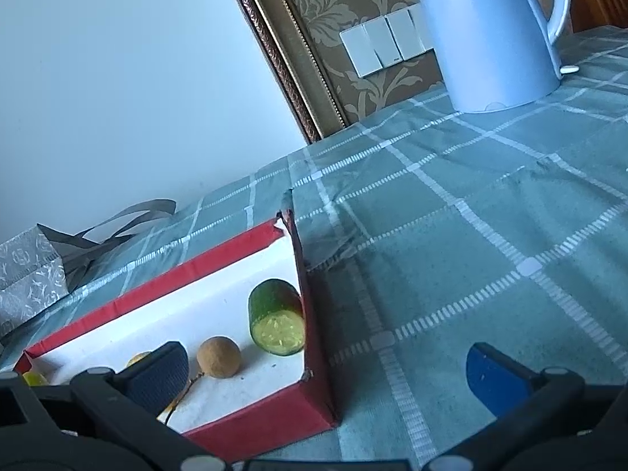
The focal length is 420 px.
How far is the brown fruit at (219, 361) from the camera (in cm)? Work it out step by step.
True size ~ 2.5 cm
Edges: (219, 336), (219, 378)
Size in the image = 378 - 336 = 42 px
Distance from the camera = focal length * true size / size in the image = 420 * 2.5 / 42 = 25.0 cm
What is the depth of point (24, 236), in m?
0.510
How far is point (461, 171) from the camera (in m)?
0.353
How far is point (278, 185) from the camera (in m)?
0.548
